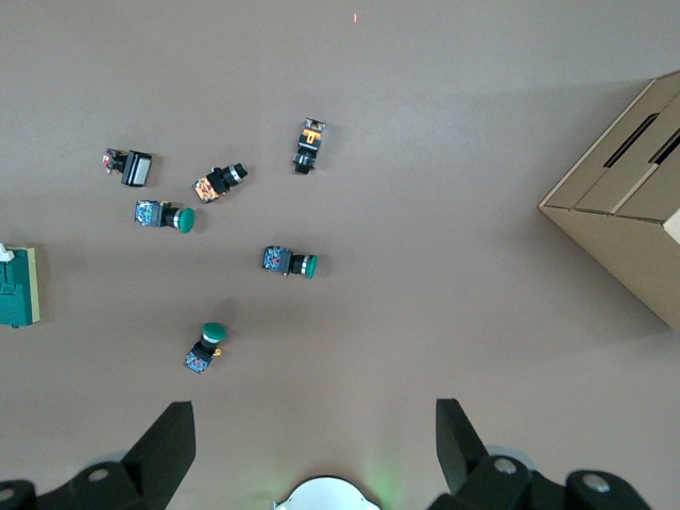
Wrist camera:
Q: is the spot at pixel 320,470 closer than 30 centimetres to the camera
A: no
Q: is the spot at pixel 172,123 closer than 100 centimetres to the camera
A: yes
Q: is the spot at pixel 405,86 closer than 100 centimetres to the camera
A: yes
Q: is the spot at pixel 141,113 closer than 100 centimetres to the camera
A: yes
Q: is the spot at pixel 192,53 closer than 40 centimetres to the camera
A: no
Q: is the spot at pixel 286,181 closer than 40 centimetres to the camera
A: no
